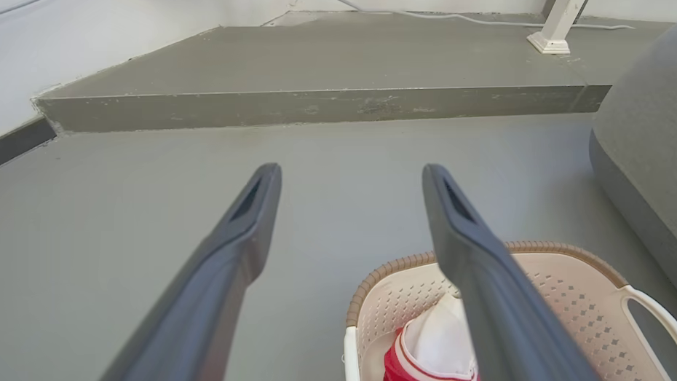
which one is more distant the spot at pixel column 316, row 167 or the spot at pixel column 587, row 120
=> The spot at pixel column 587, row 120.
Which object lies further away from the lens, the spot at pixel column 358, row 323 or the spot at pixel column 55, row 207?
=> The spot at pixel column 55, row 207.
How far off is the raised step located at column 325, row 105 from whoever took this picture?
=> 0.648 metres.
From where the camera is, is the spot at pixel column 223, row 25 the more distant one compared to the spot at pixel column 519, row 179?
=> Yes.
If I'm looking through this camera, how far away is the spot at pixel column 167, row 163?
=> 0.596 metres.
